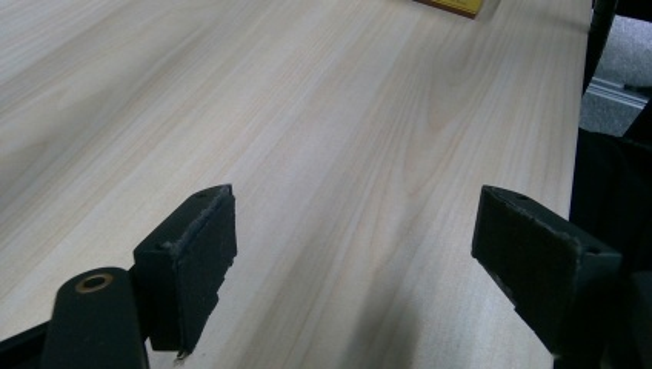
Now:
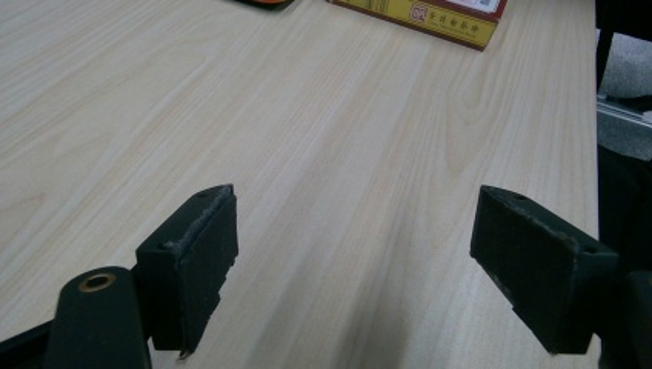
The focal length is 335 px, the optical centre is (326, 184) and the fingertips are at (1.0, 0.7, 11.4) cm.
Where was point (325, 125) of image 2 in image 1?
[312, 85]
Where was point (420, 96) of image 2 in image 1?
[407, 59]
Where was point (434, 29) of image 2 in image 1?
out of view
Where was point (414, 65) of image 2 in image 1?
[404, 31]
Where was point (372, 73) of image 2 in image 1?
[362, 37]
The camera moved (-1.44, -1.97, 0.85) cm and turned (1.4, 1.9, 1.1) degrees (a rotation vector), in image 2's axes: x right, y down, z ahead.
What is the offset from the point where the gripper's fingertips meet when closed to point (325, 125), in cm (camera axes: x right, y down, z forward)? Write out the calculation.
In image 1: (312, 85)
Lens distortion: small
Corrected for the turn = (312, 85) rotated by (-1.4, -1.9, -1.1) degrees = (299, 94)
Shift in y = 94 - 125 = -31 px
Pixels from centre = 94 - 184 = -90 px
Depth = (focal length × move down - pixels from centre × move ahead) / shift = (335 × (-1.97) - (-90) × 0.85) / (-31) = (-659.95 - (-76.5)) / (-31) = -583.45 / (-31) = 18.8 cm
Right of the camera = (x - centre x) × depth / focal length = (325 - 326) × 18.8 / 335 = -0.1 cm
Down from the camera = (y - centre y) × depth / focal length = (125 - 184) × 18.8 / 335 = -3.3 cm
Offset = (right, down, depth) - fingertips = (-0.1, -3.3, 18.8) - (1.0, 0.7, 11.4) = (-1.1, -4.0, 7.4) cm
Between the fingers? no
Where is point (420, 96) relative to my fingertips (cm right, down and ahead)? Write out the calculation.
In image 1: (407, 59)
Lens distortion: small
Corrected for the turn = (407, 59) rotated by (-1.4, -1.9, -1.1) degrees = (392, 68)
Shift in x = 392 - 420 = -28 px
Pixels from centre = 392 - 326 = 66 px
Depth = (focal length × move right - pixels from centre × move ahead) / shift = (335 × (-1.44) - 66 × 0.85) / (-28) = (-482.4 - 56.1) / (-28) = -538.5 / (-28) = 19.2 cm
Right of the camera = (x - centre x) × depth / focal length = (420 - 326) × 19.2 / 335 = 5.4 cm
Down from the camera = (y - centre y) × depth / focal length = (96 - 184) × 19.2 / 335 = -5.0 cm
Offset = (right, down, depth) - fingertips = (5.4, -5.0, 19.2) - (1.0, 0.7, 11.4) = (4.4, -5.7, 7.8) cm
Between the fingers? no
